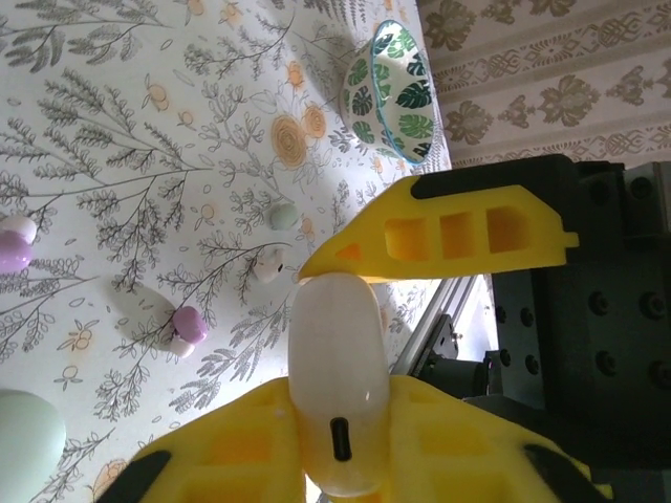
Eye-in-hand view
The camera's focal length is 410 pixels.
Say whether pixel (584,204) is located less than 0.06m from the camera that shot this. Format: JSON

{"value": false}

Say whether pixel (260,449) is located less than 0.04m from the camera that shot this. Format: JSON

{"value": false}

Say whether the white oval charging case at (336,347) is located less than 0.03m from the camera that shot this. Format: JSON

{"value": false}

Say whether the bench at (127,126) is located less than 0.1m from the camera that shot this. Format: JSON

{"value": false}

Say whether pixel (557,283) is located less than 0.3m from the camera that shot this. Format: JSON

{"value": true}

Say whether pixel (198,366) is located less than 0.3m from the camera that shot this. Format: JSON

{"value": true}

